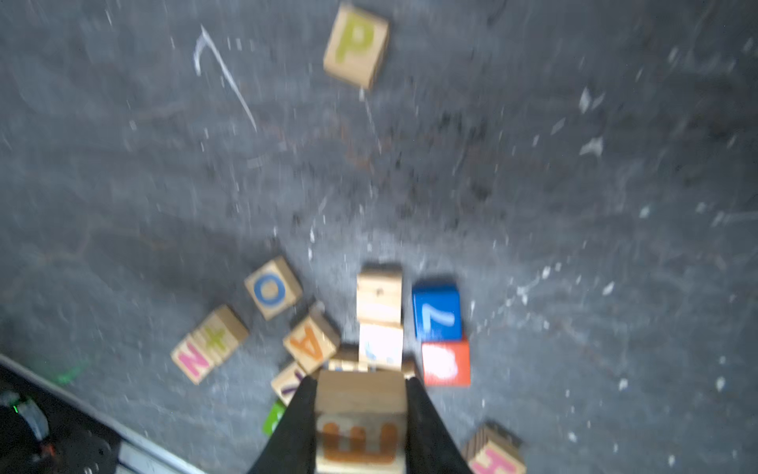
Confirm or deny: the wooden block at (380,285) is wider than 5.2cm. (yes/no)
No
